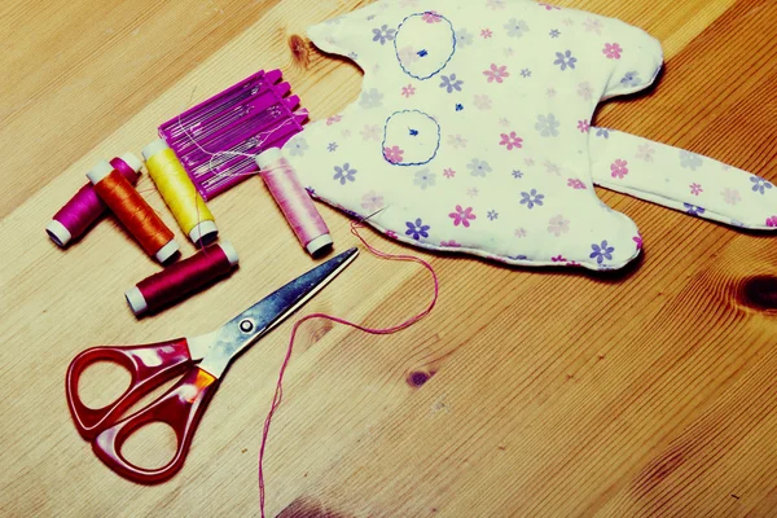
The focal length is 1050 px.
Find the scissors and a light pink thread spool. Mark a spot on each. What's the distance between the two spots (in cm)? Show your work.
Scissors: at (176, 363), depth: about 42.1 cm
Light pink thread spool: at (294, 201), depth: about 44.3 cm
Gap in the image plane: about 8.0 cm
Depth gap = 44.3 - 42.1 = 2.2 cm
Distance = sqrt(gap in the image plane^2 + depth gap^2) = sqrt(8.0^2 + 2.2^2) = 8.3 cm
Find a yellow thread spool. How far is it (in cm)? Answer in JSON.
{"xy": [179, 193], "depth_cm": 44.2}
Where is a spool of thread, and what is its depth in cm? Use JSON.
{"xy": [181, 279], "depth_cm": 43.3}
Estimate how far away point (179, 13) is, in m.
0.475
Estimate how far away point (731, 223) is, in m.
0.449
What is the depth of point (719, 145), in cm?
46.2
